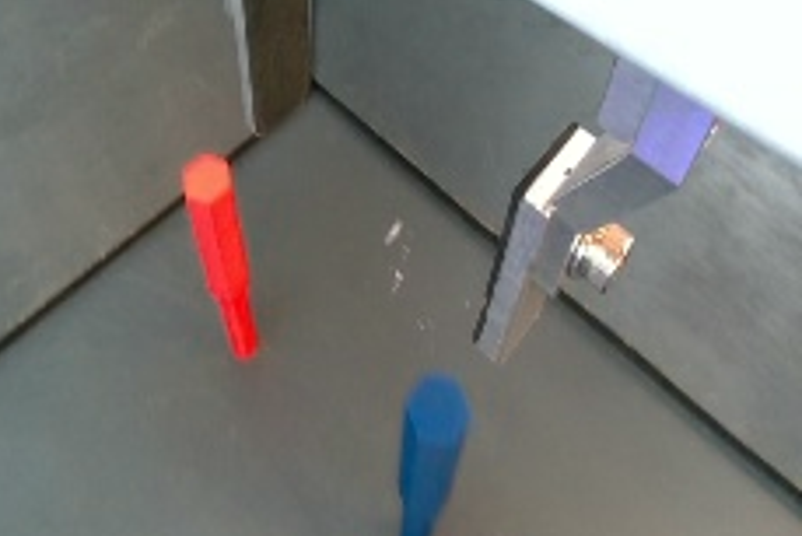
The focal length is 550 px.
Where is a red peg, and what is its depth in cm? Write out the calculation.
Pixel: (211, 208)
Opposite edges: (202, 155), (242, 358)
Apparent size = sqrt((242 - 202)^2 + (358 - 155)^2) = 207 px
True size: about 9.9 cm
Depth = focal length * true size / apparent size = 550 * 9.9 / 207 = 26.3 cm
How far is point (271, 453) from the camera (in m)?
0.29
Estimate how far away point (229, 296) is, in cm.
27.8
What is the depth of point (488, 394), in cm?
30.5
